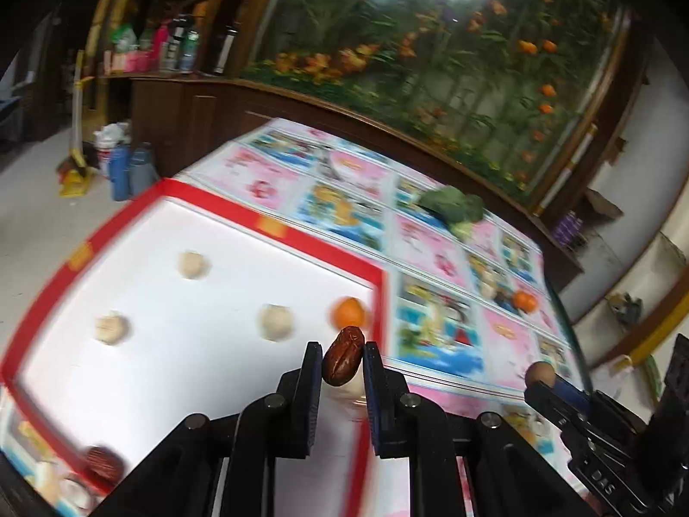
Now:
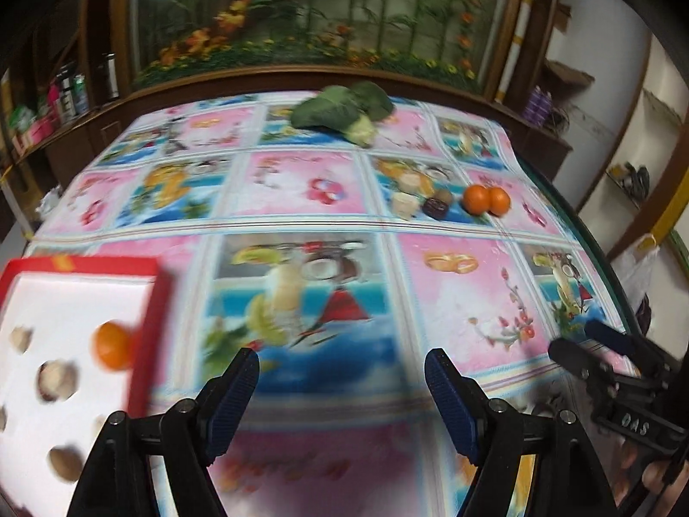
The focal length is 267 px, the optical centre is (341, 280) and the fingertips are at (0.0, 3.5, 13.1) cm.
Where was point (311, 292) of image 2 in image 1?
[447, 324]
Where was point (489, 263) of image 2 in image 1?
[519, 337]
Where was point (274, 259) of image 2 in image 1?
[427, 298]
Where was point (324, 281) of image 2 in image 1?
[452, 320]
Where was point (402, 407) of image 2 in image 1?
[490, 393]
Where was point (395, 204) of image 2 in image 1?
[481, 289]
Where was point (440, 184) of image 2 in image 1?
[501, 283]
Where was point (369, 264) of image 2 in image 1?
[470, 319]
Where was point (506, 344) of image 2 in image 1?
[524, 380]
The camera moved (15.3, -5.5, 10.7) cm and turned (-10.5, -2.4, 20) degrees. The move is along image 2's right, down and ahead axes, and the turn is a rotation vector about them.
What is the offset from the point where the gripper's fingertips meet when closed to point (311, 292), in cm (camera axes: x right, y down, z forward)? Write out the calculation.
Same point in image 1: (447, 324)
Lens distortion: too large to triangulate
Depth by eye: about 17.1 cm
Right of the camera = (x - centre x) * depth / focal length = (311 - 341) * 17.1 / 267 = -1.9 cm
Down from the camera = (y - centre y) * depth / focal length = (292 - 280) * 17.1 / 267 = 0.8 cm
From the fingertips = (right, down, depth) - fingertips = (-1.9, 0.8, 17.1) - (0.0, 3.5, 13.1) = (-1.9, -2.7, 4.0) cm
Between the fingers? no
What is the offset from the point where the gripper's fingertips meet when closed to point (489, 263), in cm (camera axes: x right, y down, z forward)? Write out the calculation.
Same point in image 1: (519, 337)
Lens distortion: too large to triangulate
Depth by eye: about 20.7 cm
Right of the camera: about 12.9 cm
Down from the camera: about -1.5 cm
From the fingertips = (right, down, depth) - fingertips = (12.9, -1.5, 20.7) - (0.0, 3.5, 13.1) = (12.9, -5.0, 7.6) cm
Between the fingers? no
